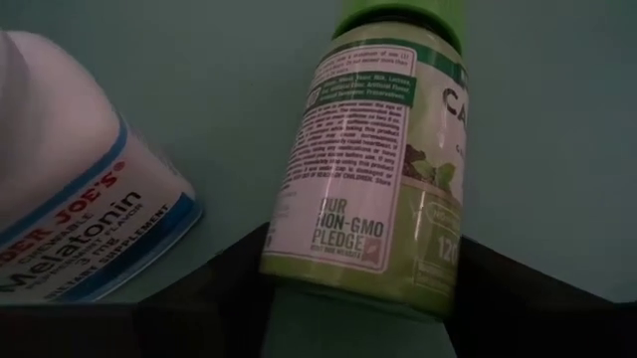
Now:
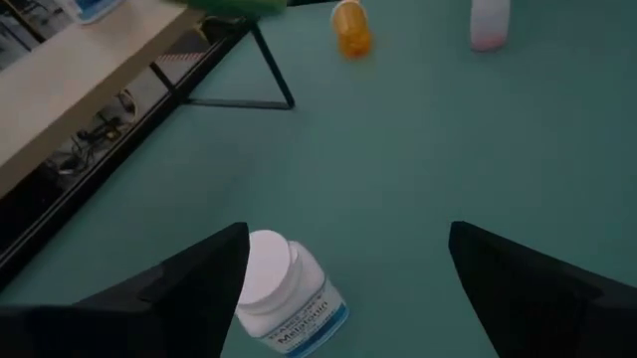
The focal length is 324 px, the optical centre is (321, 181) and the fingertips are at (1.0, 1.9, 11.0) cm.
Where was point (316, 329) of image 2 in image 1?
[119, 248]
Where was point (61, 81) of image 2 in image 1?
out of view
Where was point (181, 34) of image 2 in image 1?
out of view
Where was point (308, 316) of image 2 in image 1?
[82, 227]
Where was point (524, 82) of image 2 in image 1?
out of view
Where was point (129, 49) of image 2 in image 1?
out of view
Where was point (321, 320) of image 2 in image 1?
[132, 231]
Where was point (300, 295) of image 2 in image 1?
[28, 170]
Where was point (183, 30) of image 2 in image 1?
out of view
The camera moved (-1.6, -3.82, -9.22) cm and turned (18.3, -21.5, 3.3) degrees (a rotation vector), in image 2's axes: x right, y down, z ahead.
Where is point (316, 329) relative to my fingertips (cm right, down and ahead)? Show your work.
Same point in image 1: (119, 248)
Lens distortion: small
Corrected for the turn = (119, 248) rotated by (-18.3, 21.5, -3.3) degrees = (255, 357)
Parallax in x = 255 - 316 = -61 px
Pixels from centre = 255 - 321 = -66 px
Depth = (focal length · move right - pixels from centre · move ahead) / parallax = (324 · (-1.6) - (-66) · (-9.22)) / (-61) = (-518.4 - 608.52) / (-61) = -1126.92 / (-61) = 18.5 cm
Right of the camera = (x - centre x) · depth / focal length = (316 - 321) · 18.5 / 324 = -0.3 cm
Down from the camera = (y - centre y) · depth / focal length = (329 - 181) · 18.5 / 324 = 8.5 cm
Offset = (right, down, depth) - fingertips = (-0.3, 8.5, 18.5) - (1.0, 1.9, 11.0) = (-1.3, 6.6, 7.5) cm
Would closing now pinch that exact spot? no
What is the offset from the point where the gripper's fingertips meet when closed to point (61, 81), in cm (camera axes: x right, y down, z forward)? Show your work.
Same point in image 1: out of view, so can't triangulate
Depth by eye ≈ 22.2 cm
Right of the camera ≈ -18.1 cm
Down from the camera ≈ -7.0 cm
Offset = (right, down, depth) - fingertips = (-18.1, -7.0, 22.2) - (1.0, 1.9, 11.0) = (-19.1, -8.9, 11.2) cm
Would closing now pinch that exact spot? no
